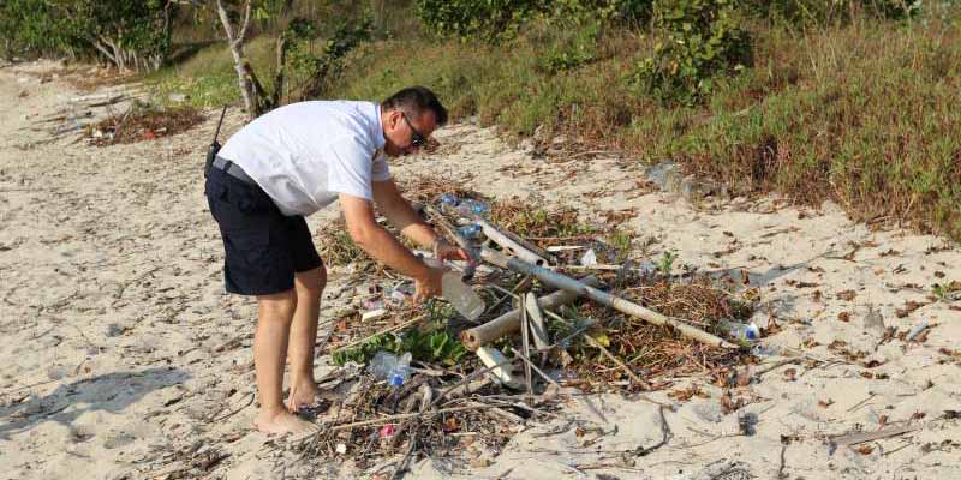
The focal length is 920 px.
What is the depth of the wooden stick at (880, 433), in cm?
323.8
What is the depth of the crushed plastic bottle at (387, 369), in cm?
388.7
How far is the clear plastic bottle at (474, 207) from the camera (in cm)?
623.4
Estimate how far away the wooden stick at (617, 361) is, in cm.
384.7
